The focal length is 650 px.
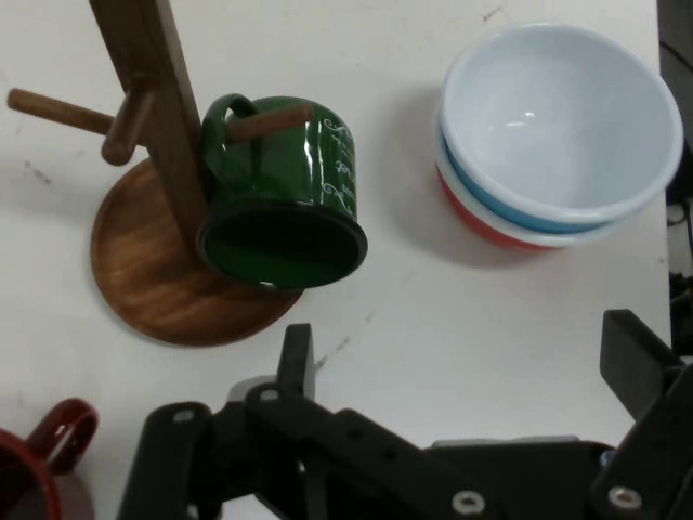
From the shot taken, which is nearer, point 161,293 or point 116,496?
point 116,496

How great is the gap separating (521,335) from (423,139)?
0.532 feet

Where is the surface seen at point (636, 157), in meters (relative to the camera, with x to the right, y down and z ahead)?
(0.180, -0.063, 0.413)

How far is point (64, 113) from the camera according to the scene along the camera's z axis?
28.2 cm

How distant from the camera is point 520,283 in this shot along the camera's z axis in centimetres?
45.6

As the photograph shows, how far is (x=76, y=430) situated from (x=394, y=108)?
1.022 ft

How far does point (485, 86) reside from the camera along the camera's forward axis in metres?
0.433

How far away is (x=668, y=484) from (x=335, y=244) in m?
0.282

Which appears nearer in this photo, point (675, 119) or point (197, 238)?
point (197, 238)

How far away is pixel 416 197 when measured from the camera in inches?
18.60

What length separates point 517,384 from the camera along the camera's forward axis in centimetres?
42.8

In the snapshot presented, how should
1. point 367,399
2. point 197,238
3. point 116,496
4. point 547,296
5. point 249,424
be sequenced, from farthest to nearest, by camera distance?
point 547,296, point 367,399, point 116,496, point 197,238, point 249,424

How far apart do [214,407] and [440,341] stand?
0.492ft

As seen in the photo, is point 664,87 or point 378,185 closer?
point 664,87

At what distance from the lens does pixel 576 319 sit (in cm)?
45.1

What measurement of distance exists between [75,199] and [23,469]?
174 mm

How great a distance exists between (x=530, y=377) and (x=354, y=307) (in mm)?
123

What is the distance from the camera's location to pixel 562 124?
17.95 inches

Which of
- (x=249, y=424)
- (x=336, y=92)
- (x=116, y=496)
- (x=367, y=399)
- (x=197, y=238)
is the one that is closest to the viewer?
(x=249, y=424)

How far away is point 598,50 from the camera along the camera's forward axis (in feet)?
1.420

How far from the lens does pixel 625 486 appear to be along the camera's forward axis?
0.309 feet

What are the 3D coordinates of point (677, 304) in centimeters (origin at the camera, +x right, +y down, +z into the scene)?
(24.4, 3.4, 48.9)

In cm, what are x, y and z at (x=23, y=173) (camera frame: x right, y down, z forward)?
(-21.7, -5.7, 44.4)
